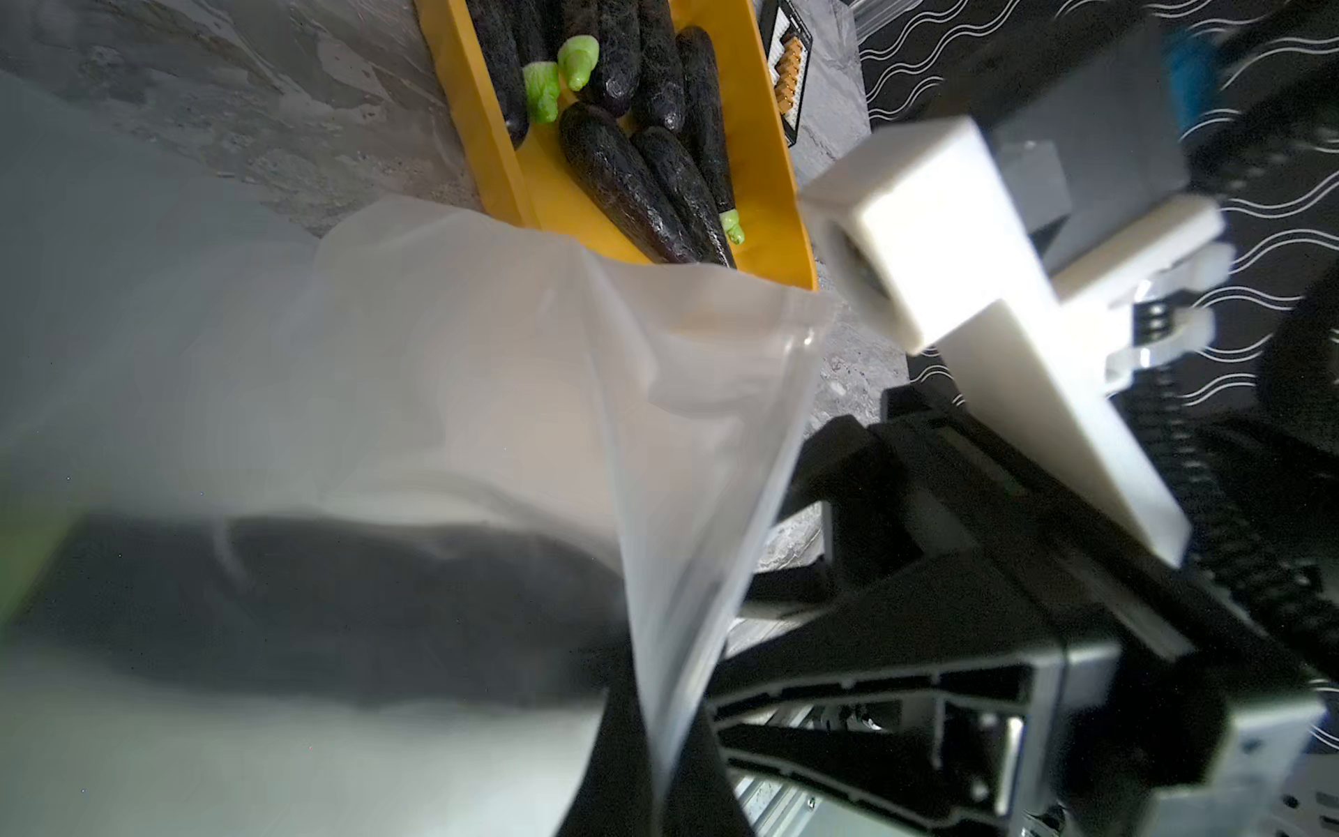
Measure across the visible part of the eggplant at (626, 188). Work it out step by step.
Actual size ≈ 4.0 cm
Edges: (599, 208), (649, 172)
Size in pixels = √((649 - 599)² + (208 - 172)²) = 62 px
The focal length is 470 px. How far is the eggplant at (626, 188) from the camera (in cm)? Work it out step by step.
Depth = focal length × actual size / size in pixels = 470 × 4.0 / 62 = 30.3 cm
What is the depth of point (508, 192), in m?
0.220
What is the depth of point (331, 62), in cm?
23.1
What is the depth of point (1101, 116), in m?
0.076
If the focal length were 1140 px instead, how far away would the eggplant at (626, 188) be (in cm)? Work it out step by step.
Depth = focal length × actual size / size in pixels = 1140 × 4.0 / 62 = 73.5 cm
